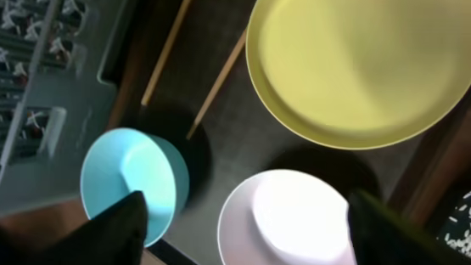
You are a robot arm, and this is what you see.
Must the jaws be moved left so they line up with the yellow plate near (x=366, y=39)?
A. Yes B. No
B.
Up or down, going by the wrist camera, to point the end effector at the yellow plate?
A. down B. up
B.
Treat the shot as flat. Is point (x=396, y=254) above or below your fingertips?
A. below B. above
A.
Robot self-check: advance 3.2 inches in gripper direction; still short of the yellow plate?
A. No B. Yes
B.
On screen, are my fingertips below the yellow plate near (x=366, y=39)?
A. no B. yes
B.
